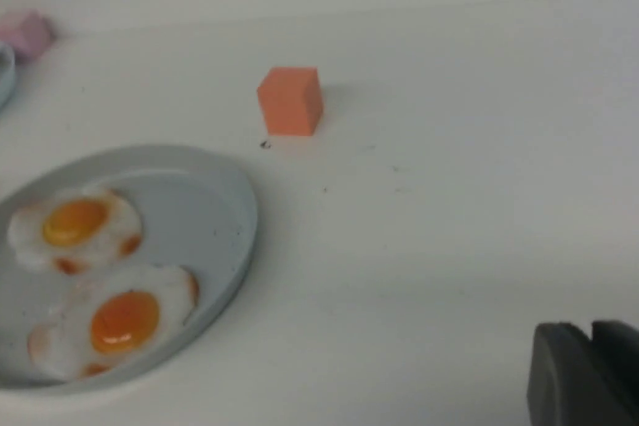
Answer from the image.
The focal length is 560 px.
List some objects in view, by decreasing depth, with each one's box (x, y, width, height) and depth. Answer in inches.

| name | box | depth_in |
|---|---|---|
| orange block | [257, 67, 66, 69] | 15.6 |
| fried egg | [7, 187, 135, 88] | 13.9 |
| fried egg | [27, 265, 172, 116] | 11.7 |

